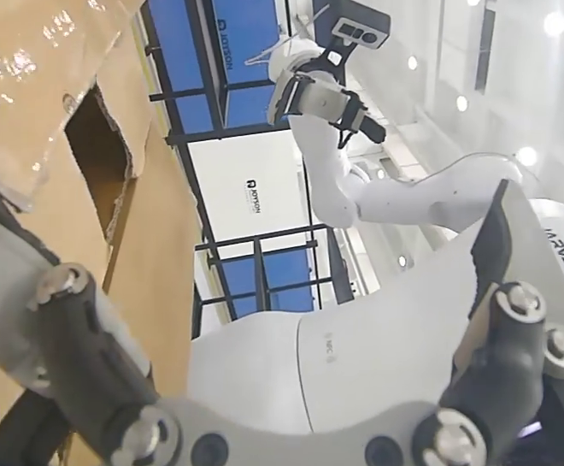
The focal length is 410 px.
**Question:** quick check: the spot at pixel x=290, y=350 or the spot at pixel x=425, y=23 closer to cam?
**Answer:** spot at pixel x=290, y=350

**Question:** How far does the camera sit from the spot at pixel x=0, y=115 in centimeters? Roughly is fine. Just the number.
**Answer:** 10

**Question:** does the camera sit more than 10 centimeters from the spot at pixel x=69, y=191
**Answer:** yes

**Question:** Is it more than 22 centimeters from the camera to the spot at pixel x=497, y=244?
**Answer:** no

